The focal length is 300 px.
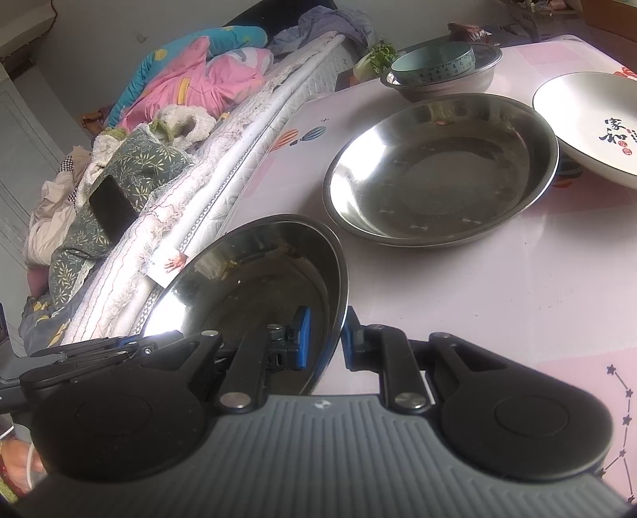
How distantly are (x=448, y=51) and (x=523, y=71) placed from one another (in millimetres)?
116

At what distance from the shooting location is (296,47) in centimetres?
118.6

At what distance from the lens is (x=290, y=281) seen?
0.635 feet

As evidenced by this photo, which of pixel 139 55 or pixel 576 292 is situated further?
pixel 139 55

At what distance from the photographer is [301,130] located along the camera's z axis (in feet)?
1.584

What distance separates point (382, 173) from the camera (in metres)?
0.273

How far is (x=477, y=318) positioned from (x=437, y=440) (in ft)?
0.417

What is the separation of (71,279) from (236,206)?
42.7 centimetres

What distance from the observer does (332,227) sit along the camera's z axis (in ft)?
0.875

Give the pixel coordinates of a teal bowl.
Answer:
(432,64)

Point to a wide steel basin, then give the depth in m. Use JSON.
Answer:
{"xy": [442, 167], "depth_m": 0.241}

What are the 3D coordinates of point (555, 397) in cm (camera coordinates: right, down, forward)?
(5.3, 3.5, 4.5)

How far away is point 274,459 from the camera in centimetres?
4.0

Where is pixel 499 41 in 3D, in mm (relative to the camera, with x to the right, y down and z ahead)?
(442, -506, 518)

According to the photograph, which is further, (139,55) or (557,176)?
(139,55)

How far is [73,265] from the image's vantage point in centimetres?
46.1

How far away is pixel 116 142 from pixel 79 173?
0.554 m

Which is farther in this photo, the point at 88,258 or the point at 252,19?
the point at 252,19

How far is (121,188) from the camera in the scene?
0.490m

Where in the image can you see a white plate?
(589, 124)
